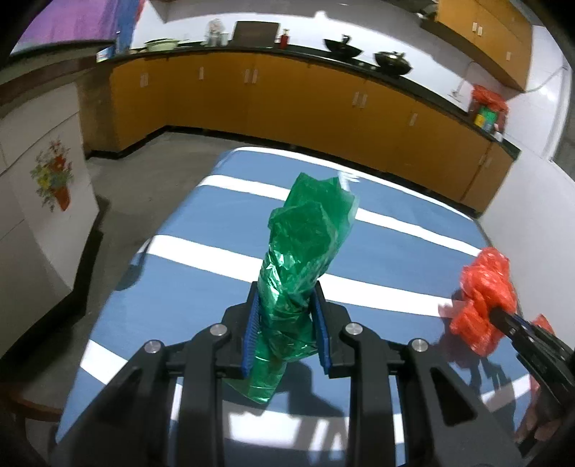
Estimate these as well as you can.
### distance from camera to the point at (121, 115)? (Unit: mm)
About 1013 millimeters.

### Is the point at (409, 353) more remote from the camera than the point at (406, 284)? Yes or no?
No.

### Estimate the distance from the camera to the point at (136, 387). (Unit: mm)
About 46 millimeters.

